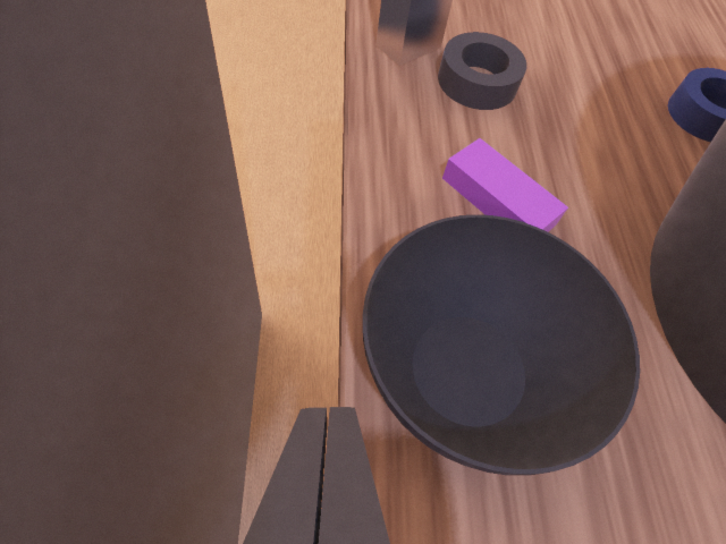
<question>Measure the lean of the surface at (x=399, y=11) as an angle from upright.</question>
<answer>0 deg.</answer>
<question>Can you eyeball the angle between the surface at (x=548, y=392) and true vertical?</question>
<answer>41 deg.</answer>
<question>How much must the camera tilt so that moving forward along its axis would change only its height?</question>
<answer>31 deg.</answer>
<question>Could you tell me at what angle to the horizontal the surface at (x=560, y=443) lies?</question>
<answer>63 deg.</answer>
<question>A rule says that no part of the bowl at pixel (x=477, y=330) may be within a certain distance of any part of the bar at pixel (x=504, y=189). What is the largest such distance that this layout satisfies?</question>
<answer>3.4 cm.</answer>
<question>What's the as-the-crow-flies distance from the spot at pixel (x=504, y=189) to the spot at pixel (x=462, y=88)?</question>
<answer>8.8 cm.</answer>
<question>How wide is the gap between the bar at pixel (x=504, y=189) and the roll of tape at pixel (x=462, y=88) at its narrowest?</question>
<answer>4.4 cm.</answer>
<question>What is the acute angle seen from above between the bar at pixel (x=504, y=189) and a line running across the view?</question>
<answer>48 deg.</answer>
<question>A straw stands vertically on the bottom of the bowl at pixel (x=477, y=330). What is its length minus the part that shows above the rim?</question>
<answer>4.7 cm.</answer>
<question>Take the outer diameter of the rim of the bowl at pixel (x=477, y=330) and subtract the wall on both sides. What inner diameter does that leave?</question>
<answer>10.5 cm.</answer>
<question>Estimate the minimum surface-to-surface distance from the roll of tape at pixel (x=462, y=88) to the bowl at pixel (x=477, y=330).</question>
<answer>13.0 cm.</answer>
